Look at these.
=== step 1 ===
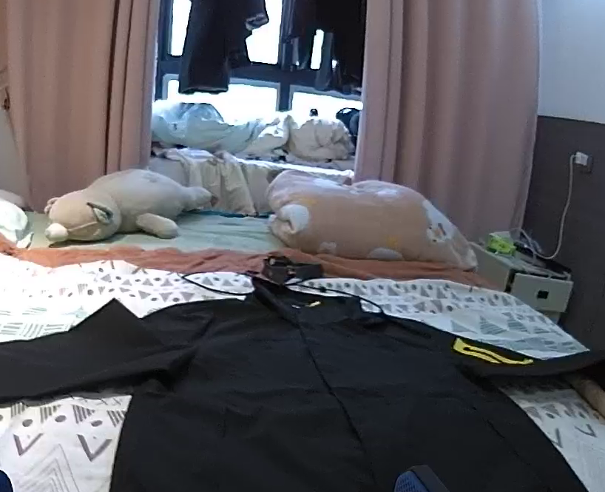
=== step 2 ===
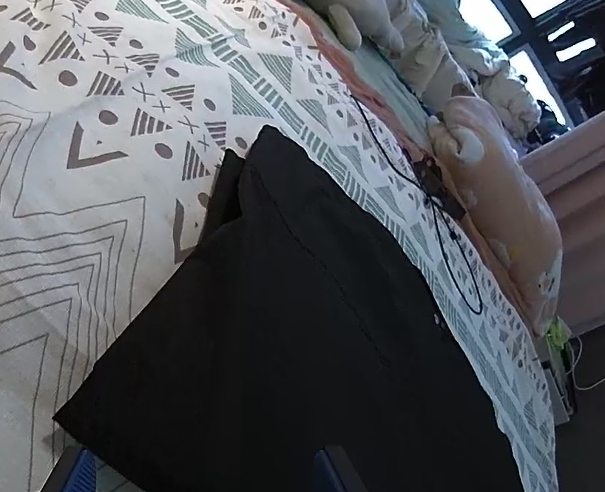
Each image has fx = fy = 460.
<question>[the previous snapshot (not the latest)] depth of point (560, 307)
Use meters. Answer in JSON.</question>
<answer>{"result_m": 1.79}</answer>
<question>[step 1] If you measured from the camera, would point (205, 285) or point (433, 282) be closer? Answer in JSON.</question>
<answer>{"result": "point (205, 285)"}</answer>
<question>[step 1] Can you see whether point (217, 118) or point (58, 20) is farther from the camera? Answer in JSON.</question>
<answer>{"result": "point (217, 118)"}</answer>
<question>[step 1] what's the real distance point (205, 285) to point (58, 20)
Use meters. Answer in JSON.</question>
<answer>{"result_m": 1.27}</answer>
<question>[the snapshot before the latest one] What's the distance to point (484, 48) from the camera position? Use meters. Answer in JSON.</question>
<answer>{"result_m": 1.86}</answer>
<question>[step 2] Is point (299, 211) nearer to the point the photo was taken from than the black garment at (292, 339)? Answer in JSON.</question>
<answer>{"result": false}</answer>
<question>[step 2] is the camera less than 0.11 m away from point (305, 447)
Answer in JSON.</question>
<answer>{"result": false}</answer>
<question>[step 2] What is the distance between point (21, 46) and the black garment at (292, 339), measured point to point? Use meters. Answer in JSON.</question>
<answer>{"result_m": 0.26}</answer>
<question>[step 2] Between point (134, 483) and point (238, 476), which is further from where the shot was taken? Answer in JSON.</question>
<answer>{"result": "point (238, 476)"}</answer>
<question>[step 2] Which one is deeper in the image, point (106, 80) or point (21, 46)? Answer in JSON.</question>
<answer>{"result": "point (106, 80)"}</answer>
